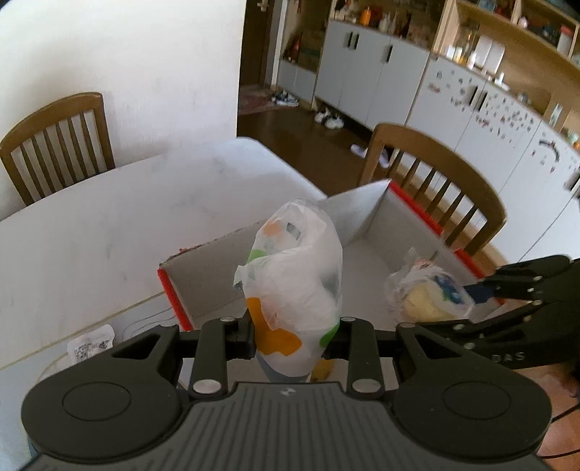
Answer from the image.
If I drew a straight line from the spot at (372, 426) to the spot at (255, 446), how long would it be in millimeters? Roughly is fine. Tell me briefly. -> The spot at (372, 426) and the spot at (255, 446) are 24mm apart.
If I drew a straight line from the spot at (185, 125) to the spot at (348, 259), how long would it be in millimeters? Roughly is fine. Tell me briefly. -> The spot at (185, 125) and the spot at (348, 259) are 874mm apart.
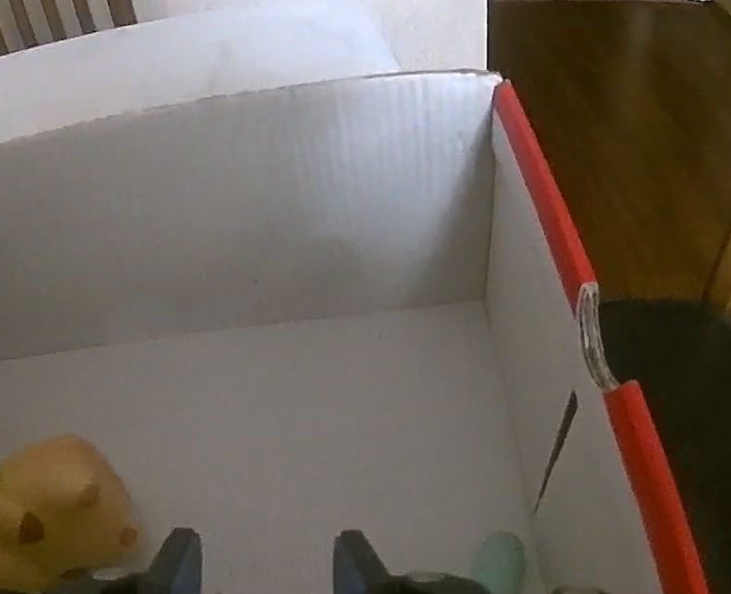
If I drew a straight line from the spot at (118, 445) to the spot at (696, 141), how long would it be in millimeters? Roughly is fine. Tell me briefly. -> The spot at (118, 445) and the spot at (696, 141) are 1789mm apart.
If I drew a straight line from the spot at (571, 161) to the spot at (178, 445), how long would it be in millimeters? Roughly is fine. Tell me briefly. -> The spot at (571, 161) and the spot at (178, 445) are 1547mm apart.
